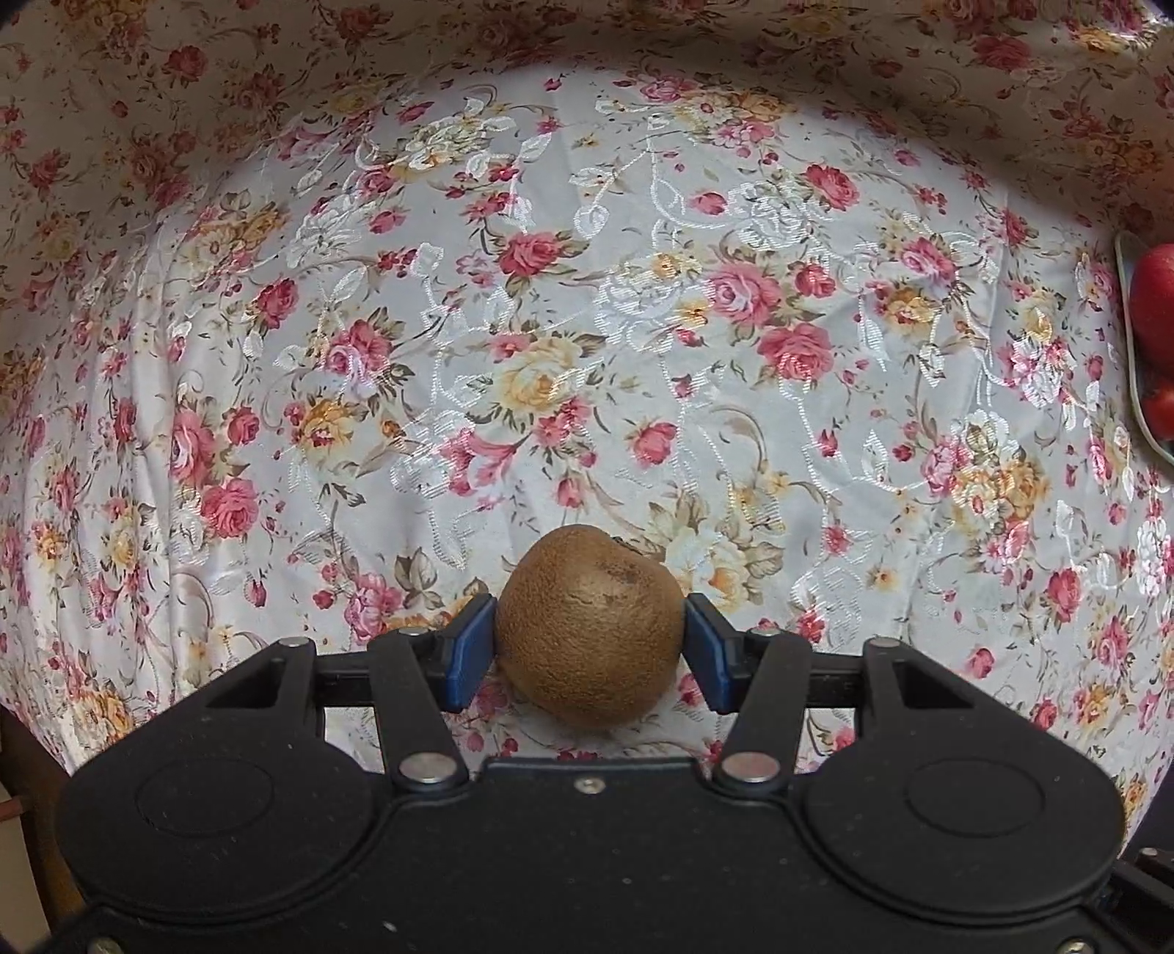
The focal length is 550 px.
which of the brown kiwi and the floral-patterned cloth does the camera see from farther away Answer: floral-patterned cloth
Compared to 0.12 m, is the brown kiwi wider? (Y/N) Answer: N
